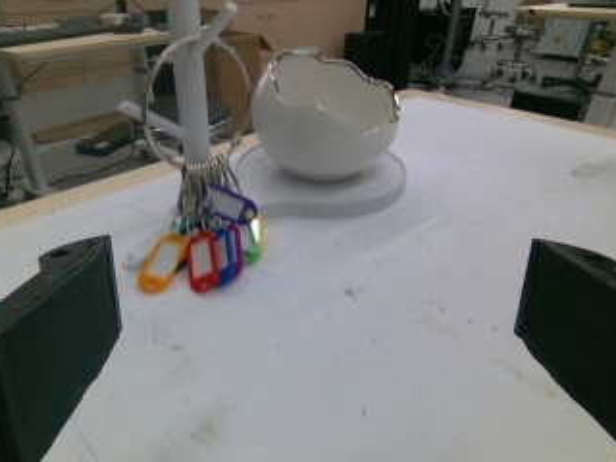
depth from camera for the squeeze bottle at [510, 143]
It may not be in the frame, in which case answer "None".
None
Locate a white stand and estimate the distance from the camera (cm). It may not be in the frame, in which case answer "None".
[187, 87], 27.2 cm
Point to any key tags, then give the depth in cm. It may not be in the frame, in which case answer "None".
[205, 253], 28.7 cm
